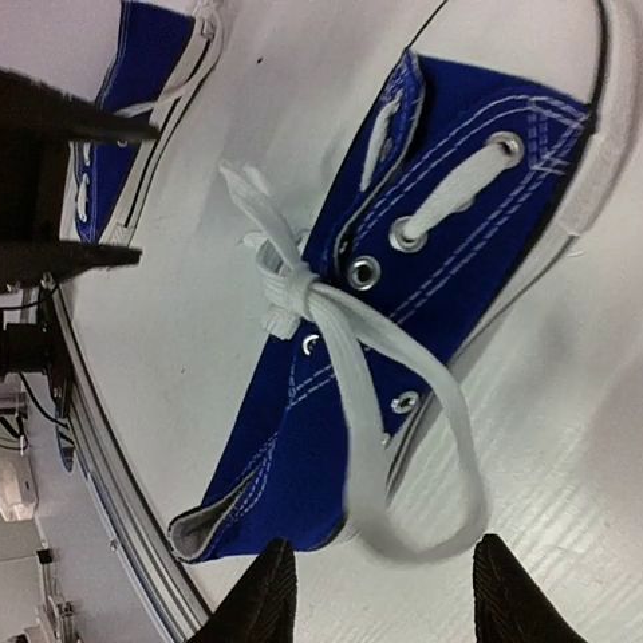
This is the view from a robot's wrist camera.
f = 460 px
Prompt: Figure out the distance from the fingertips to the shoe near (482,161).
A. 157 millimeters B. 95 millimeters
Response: B.

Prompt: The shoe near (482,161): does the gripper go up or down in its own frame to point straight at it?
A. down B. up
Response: B.

